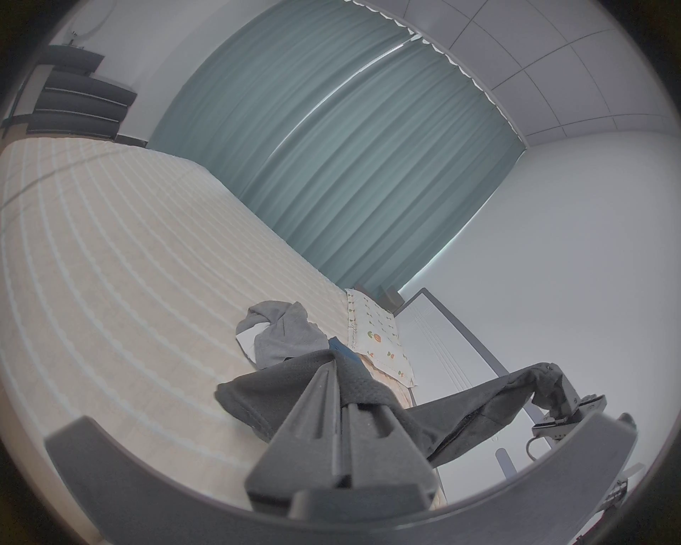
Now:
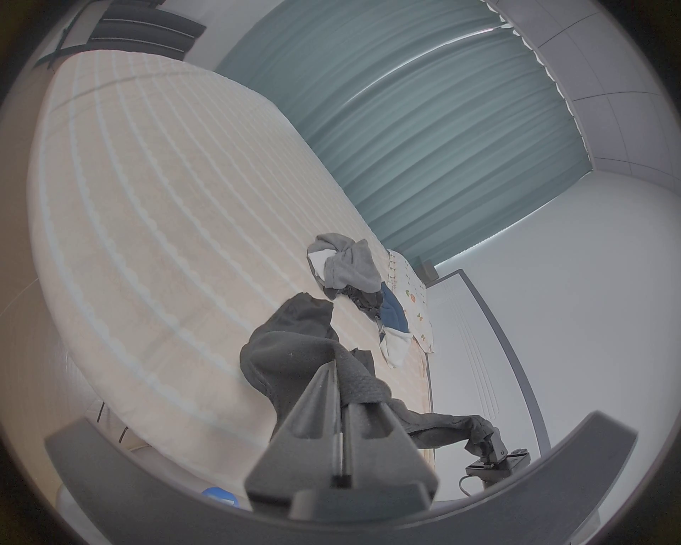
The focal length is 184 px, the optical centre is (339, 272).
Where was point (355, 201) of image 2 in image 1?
[301, 249]
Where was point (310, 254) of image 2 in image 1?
[238, 336]
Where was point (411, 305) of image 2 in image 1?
[377, 346]
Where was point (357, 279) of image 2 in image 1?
[293, 351]
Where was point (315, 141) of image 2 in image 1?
[251, 195]
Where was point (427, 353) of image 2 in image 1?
[410, 388]
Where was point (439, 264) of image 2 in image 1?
[402, 288]
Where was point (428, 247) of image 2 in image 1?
[386, 274]
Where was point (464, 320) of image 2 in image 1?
[439, 342]
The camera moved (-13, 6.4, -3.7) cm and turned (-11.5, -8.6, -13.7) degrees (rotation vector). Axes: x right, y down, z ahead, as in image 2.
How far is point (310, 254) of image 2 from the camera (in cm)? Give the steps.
In image 1: (238, 336)
Lens distortion: too large to triangulate
Depth ~ 50.5 cm
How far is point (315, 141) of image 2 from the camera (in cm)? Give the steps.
In image 1: (251, 195)
Lens distortion: too large to triangulate
Depth ~ 143.0 cm
